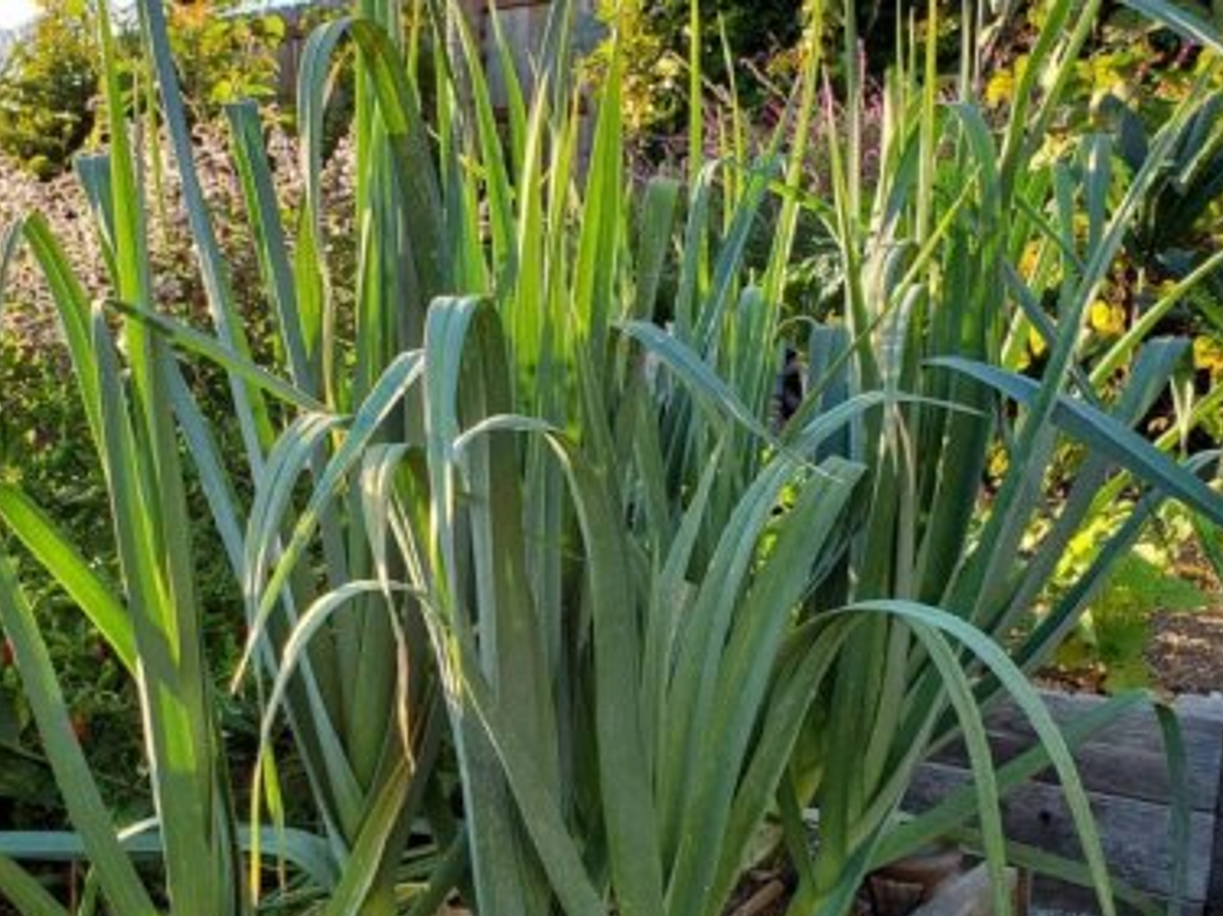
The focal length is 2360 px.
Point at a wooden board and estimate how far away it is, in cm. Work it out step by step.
Pixel: (1123, 748)
Edge pixels: (934, 754), (1221, 754)
Size in the image = 1221 - 934 = 287 px
Real size ~ 42.0 cm
Distance = focal length * real size / size in the image = 2360 * 42.0 / 287 = 345.4 cm
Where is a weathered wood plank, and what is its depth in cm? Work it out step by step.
Pixel: (1113, 829)
Edge pixels: (914, 777), (1208, 875)
Size in the image = sqrt((1208 - 914)**2 + (875 - 777)**2) = 310 px
Real size ~ 45.8 cm
Distance = focal length * real size / size in the image = 2360 * 45.8 / 310 = 348.7 cm
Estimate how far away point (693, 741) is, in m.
2.243
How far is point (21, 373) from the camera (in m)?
3.038
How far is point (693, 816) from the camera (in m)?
2.261
